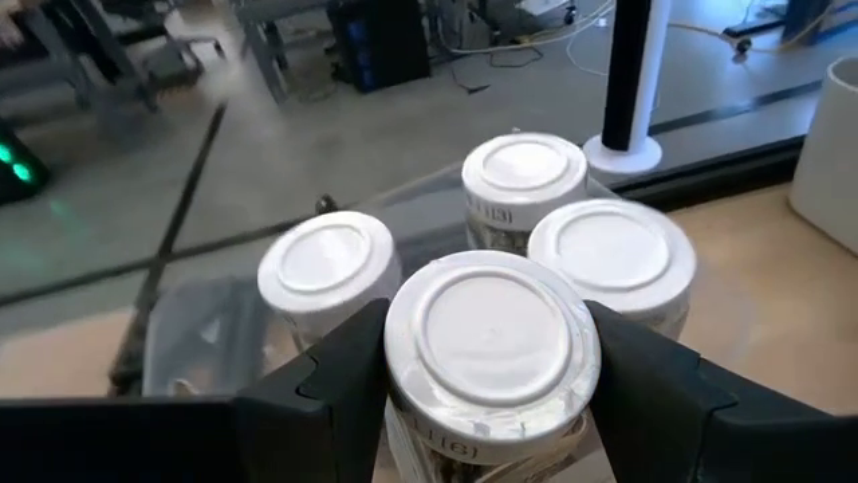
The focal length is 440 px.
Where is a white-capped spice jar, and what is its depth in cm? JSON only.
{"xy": [614, 247], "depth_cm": 13.0}
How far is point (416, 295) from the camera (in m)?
0.092
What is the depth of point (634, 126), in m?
1.540
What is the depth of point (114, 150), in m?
2.624
